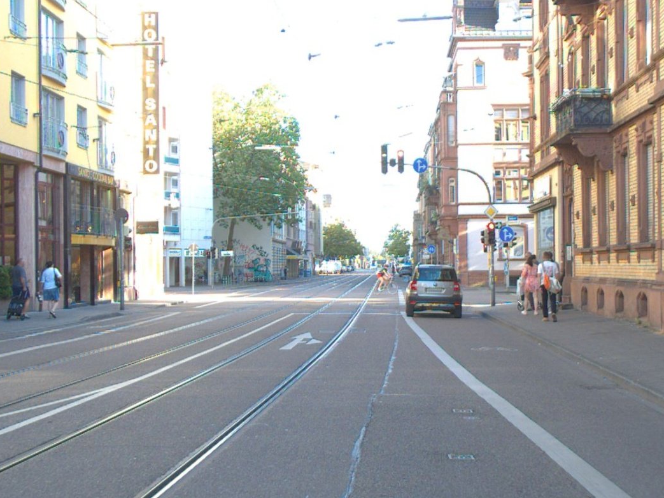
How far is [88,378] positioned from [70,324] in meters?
16.2

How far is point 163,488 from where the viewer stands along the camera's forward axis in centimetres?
809

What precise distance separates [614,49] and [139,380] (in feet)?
51.3

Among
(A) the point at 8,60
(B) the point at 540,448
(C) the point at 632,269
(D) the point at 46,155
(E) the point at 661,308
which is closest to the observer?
(B) the point at 540,448

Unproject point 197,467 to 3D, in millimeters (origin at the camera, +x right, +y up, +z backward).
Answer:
(-1150, -1784, -8844)

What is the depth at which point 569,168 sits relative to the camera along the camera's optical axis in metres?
32.3

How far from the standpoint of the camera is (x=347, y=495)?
24.9ft

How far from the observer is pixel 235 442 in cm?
1014

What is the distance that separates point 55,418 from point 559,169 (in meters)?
24.1

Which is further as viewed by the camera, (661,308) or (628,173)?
(628,173)

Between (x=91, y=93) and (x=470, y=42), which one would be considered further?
(x=470, y=42)

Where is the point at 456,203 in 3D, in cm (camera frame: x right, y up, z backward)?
(902, 313, -7451)

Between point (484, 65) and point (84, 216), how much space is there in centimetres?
3828

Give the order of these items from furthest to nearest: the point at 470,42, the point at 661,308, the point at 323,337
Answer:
the point at 470,42 → the point at 323,337 → the point at 661,308

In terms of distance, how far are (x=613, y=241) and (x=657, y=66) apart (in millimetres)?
6134

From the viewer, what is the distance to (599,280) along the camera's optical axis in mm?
27725

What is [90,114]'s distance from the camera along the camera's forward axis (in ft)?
140

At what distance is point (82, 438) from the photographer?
34.5 ft

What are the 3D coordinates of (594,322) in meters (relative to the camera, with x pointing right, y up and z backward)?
(5.91, -1.57, -22.91)

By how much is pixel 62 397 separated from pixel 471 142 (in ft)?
200

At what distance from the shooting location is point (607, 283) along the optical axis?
88.2 ft

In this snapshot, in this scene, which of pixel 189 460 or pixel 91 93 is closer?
pixel 189 460

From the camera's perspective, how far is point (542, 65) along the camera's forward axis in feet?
119
